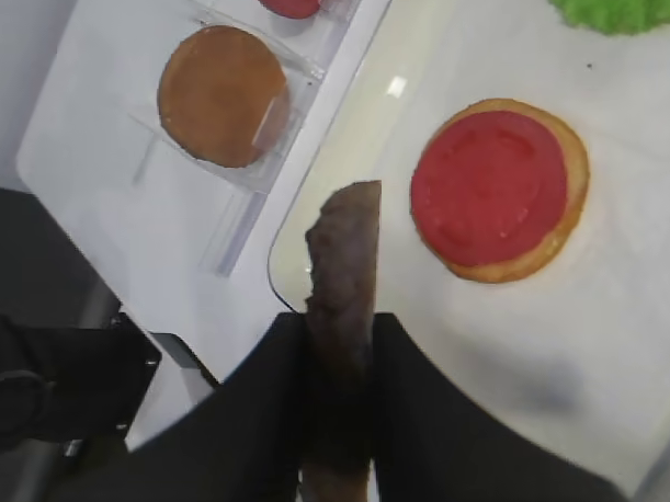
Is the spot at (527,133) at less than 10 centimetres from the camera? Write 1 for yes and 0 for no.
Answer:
0
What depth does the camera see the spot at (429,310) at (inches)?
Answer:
12.3 inches
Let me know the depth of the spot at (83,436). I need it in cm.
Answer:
47.5 centimetres
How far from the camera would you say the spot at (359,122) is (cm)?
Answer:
35.3 centimetres
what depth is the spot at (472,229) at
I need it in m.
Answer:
0.280 metres
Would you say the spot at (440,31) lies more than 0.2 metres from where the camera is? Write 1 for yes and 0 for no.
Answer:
1
